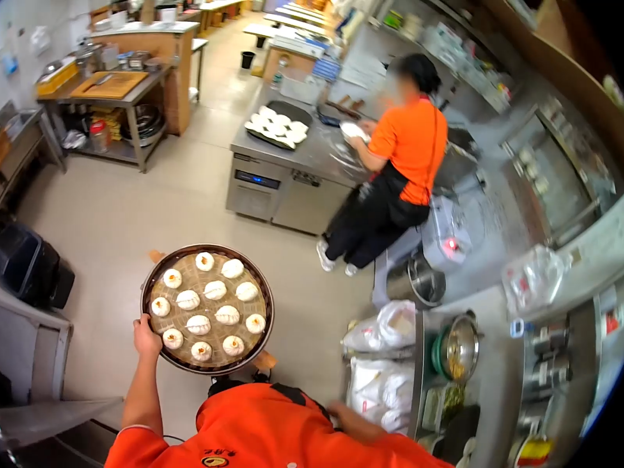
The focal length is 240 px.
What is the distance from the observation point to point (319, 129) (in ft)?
4.436

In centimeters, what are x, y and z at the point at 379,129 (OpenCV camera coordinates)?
(30.2, -44.6, 94.7)

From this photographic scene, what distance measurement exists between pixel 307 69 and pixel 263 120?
57.9cm

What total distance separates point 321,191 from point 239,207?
58.6 centimetres

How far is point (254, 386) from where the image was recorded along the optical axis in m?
0.568

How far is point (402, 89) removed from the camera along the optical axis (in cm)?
100.0

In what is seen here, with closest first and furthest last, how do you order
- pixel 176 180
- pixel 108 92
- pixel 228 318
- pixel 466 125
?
pixel 228 318 < pixel 108 92 < pixel 466 125 < pixel 176 180

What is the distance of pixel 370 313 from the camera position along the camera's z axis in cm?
179.8

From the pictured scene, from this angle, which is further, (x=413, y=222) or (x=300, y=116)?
(x=300, y=116)

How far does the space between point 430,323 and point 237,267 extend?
1.092 m

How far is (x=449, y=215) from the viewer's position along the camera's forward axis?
1390 millimetres

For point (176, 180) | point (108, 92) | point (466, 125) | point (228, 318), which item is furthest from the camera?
point (176, 180)

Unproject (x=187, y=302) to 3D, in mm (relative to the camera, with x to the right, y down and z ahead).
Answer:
(-376, 216, 646)

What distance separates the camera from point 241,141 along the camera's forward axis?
1123mm

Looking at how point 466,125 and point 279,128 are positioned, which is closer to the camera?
point 279,128

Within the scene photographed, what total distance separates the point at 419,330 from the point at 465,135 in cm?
157.5

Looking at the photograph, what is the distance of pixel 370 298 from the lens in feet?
6.227

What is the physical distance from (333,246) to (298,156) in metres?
0.761

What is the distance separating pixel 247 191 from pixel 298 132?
47.7 cm

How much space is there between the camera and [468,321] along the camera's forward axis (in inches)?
37.12

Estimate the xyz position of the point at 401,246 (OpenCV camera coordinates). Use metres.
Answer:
(0.685, 0.100, 1.740)

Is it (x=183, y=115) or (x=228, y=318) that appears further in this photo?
(x=183, y=115)

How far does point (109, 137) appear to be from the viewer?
1398mm
